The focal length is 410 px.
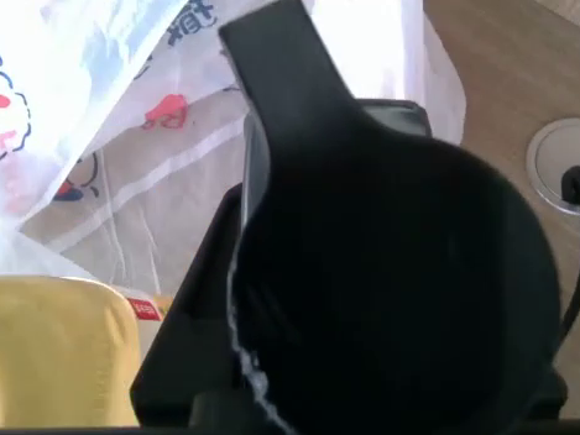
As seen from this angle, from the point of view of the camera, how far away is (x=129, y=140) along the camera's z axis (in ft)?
0.748

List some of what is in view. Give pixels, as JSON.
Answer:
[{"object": "round cable port", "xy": [560, 150]}]

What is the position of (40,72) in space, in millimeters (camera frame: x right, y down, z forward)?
(-111, -65, 175)

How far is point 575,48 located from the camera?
0.244 meters

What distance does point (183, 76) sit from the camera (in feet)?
0.696

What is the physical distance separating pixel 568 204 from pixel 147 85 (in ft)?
0.774

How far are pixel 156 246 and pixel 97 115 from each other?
75 mm

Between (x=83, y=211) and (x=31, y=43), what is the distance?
0.089 meters

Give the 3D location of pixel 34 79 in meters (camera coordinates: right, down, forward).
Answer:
(-0.115, -0.062, 0.177)

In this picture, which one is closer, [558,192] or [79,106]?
[79,106]

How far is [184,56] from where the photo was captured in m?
0.201

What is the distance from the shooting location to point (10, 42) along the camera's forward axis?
6.69 inches

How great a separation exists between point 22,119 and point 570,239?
284mm

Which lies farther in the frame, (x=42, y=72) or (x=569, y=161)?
(x=569, y=161)

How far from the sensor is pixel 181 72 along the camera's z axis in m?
0.210

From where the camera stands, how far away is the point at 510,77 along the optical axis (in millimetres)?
249

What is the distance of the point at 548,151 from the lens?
9.20 inches

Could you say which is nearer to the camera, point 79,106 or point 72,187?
point 79,106
